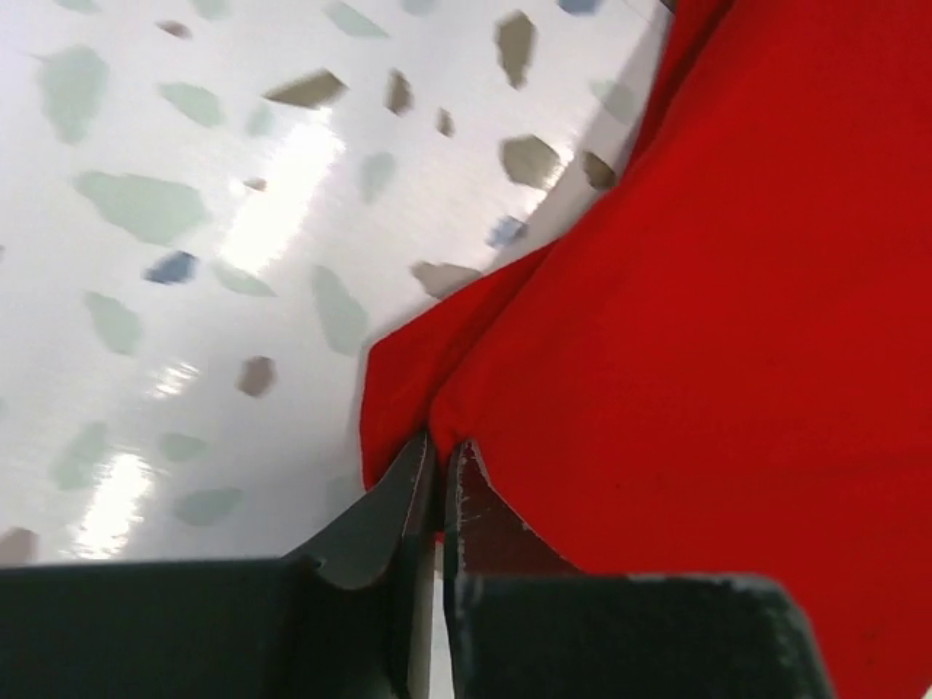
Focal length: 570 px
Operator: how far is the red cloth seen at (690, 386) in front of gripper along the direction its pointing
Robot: Still 24 millimetres.
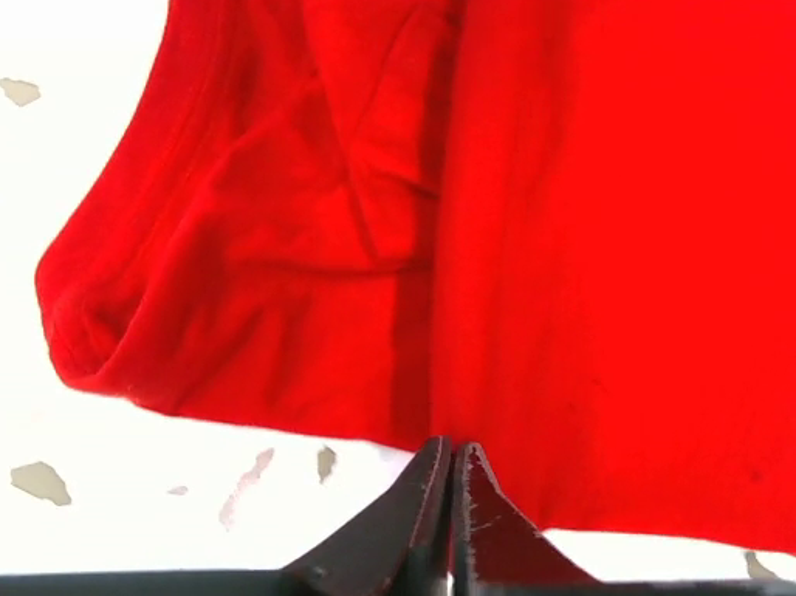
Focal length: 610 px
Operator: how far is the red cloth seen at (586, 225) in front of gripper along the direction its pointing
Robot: Still 73 millimetres.
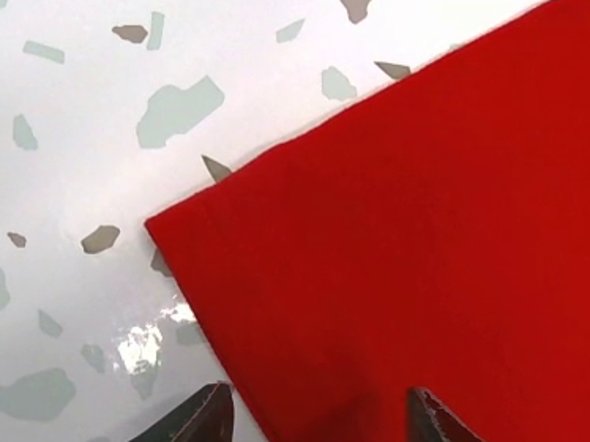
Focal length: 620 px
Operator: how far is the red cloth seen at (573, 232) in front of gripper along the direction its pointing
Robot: Still 53 millimetres.
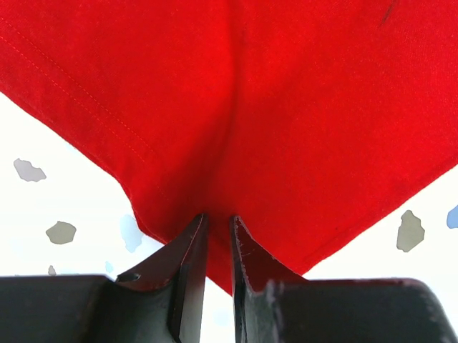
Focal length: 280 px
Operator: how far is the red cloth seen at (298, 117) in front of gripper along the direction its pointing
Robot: Still 24 millimetres.
